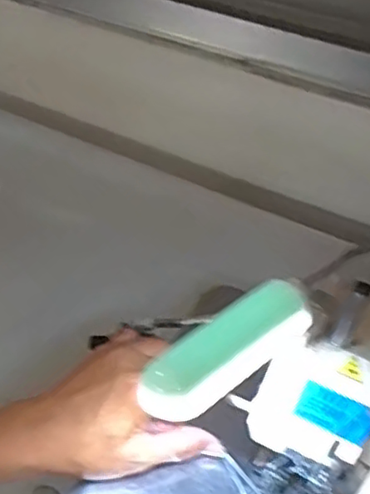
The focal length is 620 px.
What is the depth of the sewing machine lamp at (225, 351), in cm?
24.3
